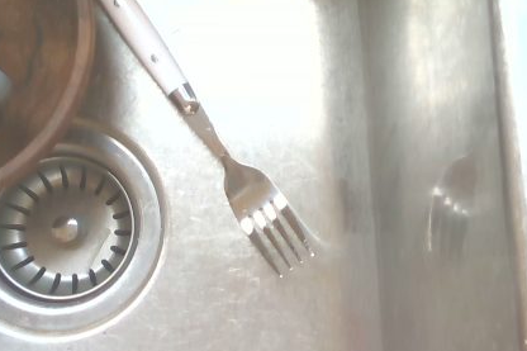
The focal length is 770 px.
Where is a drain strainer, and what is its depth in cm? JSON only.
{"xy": [62, 227], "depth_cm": 42.5}
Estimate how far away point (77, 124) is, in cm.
41.2
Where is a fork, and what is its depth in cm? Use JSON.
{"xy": [259, 204], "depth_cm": 40.3}
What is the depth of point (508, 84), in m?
0.219
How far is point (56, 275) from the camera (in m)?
0.417
